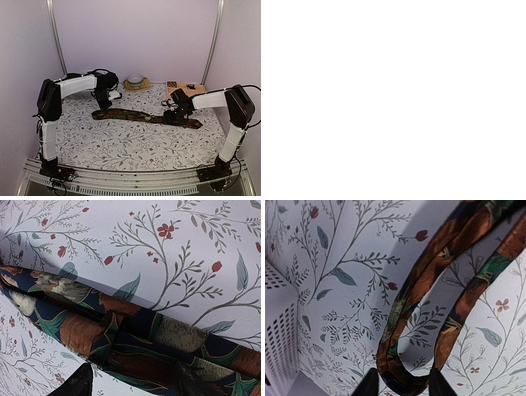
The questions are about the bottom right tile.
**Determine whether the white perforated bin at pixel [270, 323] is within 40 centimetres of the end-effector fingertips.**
yes

